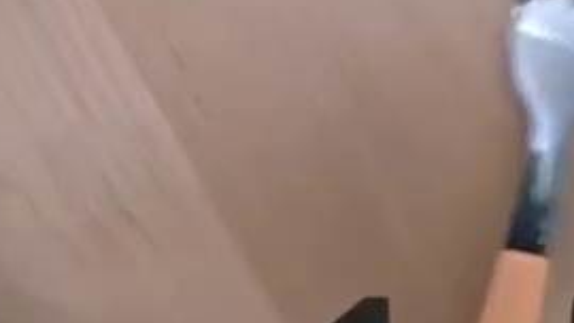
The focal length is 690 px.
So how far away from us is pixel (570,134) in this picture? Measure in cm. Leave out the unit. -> 11.7
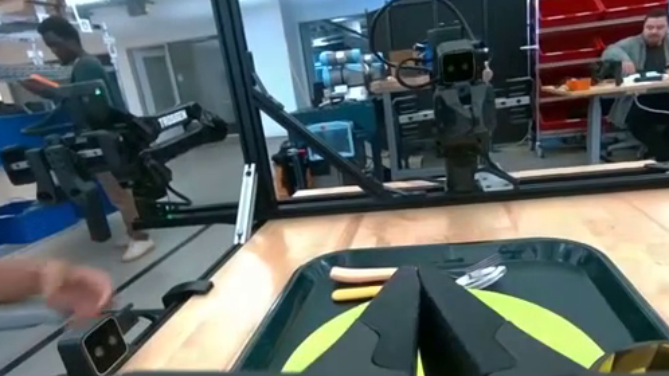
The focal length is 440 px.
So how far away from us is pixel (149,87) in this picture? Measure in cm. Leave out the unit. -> 487.1
